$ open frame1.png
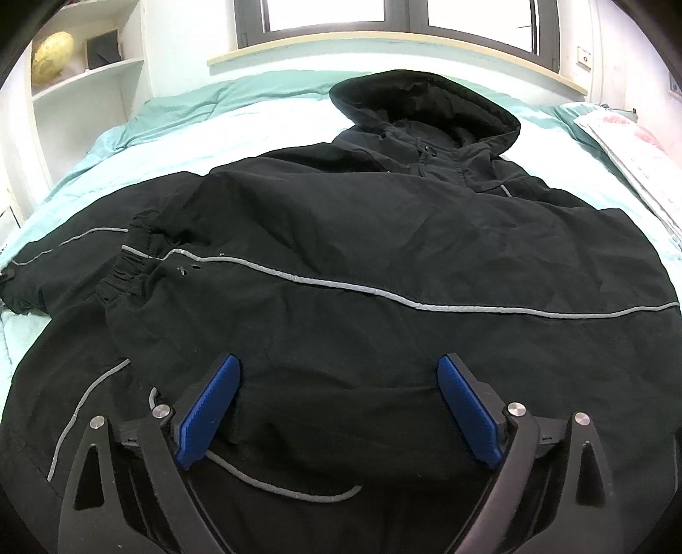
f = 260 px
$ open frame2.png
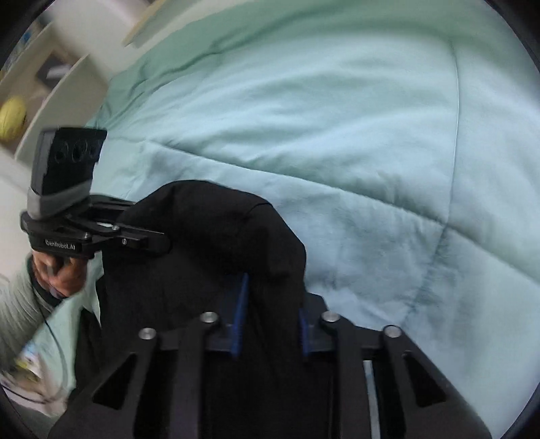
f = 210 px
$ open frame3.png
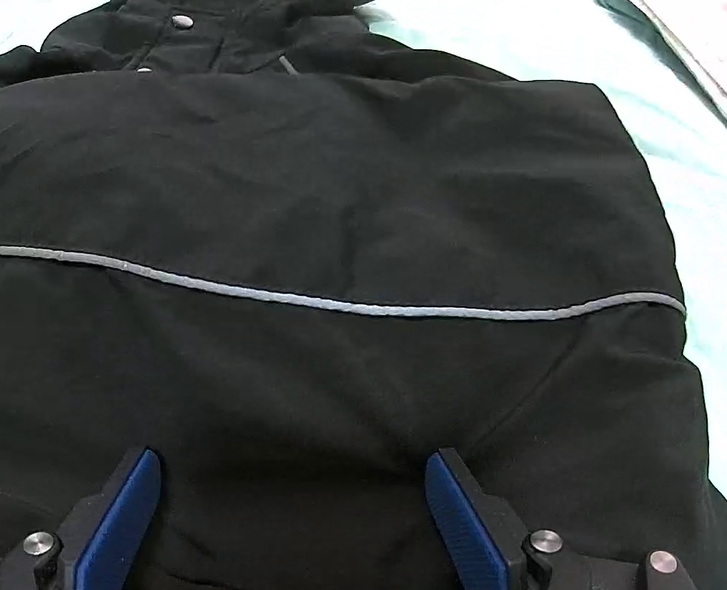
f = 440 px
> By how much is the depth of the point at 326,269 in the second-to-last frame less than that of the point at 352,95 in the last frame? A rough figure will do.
0.07 meters
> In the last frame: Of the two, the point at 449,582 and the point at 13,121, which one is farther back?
the point at 13,121
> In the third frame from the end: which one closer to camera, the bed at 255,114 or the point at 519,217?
the point at 519,217
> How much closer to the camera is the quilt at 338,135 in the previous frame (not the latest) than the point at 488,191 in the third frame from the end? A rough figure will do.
0.05 meters
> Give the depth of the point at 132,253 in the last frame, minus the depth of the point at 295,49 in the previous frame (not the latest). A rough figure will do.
-0.06 meters
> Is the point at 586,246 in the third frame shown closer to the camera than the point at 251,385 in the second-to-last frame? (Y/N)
N
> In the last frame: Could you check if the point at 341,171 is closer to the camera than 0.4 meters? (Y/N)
Y
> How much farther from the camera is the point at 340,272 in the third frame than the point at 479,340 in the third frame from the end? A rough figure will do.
0.04 meters
